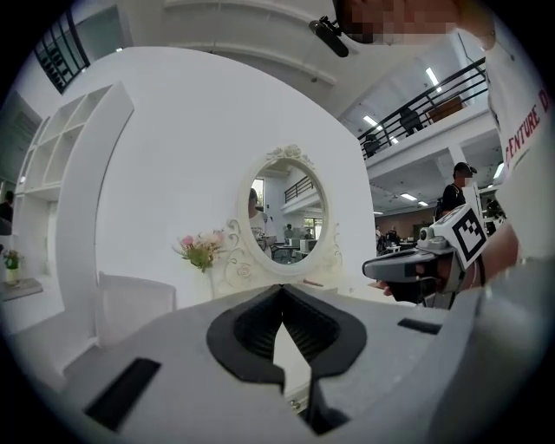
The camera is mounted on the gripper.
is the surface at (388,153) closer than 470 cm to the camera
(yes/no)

yes

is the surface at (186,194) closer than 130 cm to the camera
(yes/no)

yes

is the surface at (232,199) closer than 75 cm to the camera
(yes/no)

yes

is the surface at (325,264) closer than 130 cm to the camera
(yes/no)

yes

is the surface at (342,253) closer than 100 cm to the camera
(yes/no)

yes

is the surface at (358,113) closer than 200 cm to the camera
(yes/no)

no

